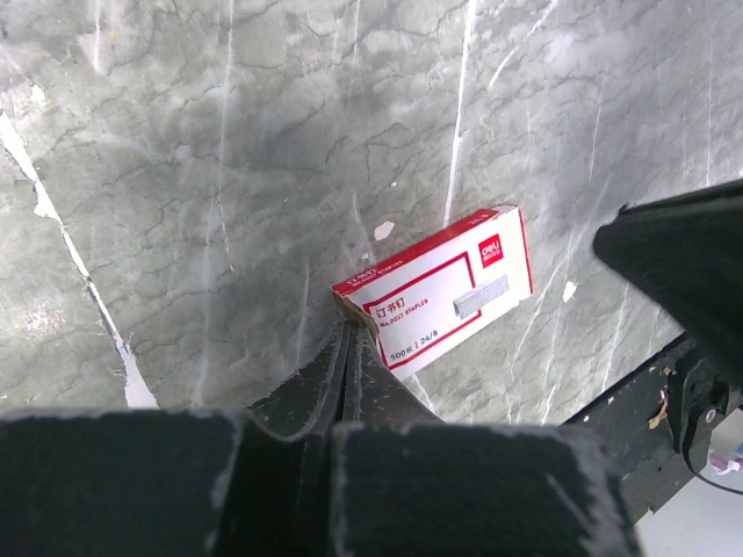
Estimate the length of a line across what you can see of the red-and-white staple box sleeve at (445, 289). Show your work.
Actual span ≈ 3.9 cm
Endpoints: (420, 242), (469, 335)
Apparent span = √((469 − 420)² + (335 − 242)²) = 105 px
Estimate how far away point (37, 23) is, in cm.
9.6
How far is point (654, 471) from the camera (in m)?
0.292
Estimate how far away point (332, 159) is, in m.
0.137
